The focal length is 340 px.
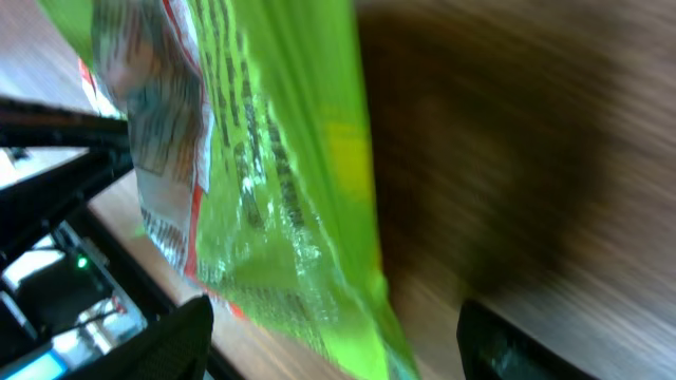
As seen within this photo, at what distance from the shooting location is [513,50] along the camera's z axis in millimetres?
65

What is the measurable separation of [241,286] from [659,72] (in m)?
0.105

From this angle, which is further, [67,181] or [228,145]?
[67,181]

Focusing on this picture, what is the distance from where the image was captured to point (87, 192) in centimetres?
13.8

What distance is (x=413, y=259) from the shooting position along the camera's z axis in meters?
0.105

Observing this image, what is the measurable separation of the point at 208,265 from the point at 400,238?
60mm

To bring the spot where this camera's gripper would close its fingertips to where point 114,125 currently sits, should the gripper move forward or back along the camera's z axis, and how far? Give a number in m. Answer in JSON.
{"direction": "forward", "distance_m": 0.043}

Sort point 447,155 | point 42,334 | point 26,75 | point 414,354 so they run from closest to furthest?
point 447,155
point 414,354
point 26,75
point 42,334

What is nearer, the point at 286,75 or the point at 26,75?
the point at 286,75

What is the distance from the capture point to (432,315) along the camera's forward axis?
0.113 meters

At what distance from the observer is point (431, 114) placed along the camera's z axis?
0.080 meters

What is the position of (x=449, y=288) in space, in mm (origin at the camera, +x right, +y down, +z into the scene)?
(34, 30, 102)

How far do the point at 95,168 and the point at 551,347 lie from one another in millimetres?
171

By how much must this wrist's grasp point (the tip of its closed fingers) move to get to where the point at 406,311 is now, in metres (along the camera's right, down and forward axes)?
(0.025, 0.008, 0.025)

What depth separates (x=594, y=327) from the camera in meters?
0.080

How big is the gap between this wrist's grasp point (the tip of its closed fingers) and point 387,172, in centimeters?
4.2

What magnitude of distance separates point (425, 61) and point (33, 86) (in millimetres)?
350

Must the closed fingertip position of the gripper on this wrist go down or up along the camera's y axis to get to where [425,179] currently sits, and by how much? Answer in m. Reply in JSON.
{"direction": "up", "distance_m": 0.037}

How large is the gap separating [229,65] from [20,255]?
0.389 feet

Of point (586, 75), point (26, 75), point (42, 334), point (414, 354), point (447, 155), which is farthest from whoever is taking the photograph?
point (42, 334)

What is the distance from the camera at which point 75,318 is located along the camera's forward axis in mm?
323

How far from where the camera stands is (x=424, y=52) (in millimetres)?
75

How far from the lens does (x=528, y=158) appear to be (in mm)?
72

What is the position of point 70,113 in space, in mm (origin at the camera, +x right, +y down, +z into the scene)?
(-102, -29, 130)

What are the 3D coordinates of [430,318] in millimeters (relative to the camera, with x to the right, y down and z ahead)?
(32, 43, 114)

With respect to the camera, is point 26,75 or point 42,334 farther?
point 42,334
